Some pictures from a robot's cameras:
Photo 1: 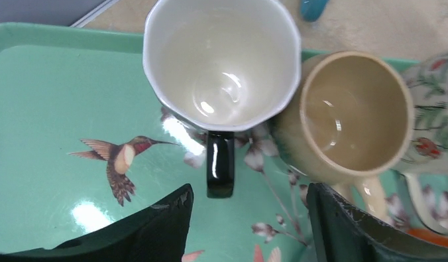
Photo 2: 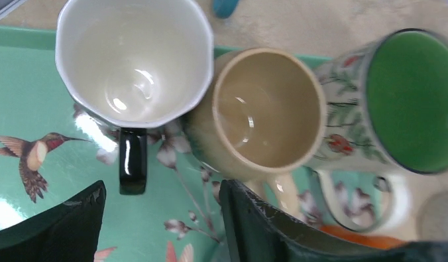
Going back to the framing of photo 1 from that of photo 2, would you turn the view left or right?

Left.

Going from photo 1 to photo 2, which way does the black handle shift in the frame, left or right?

Left.

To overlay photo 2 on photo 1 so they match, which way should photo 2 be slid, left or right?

Right.

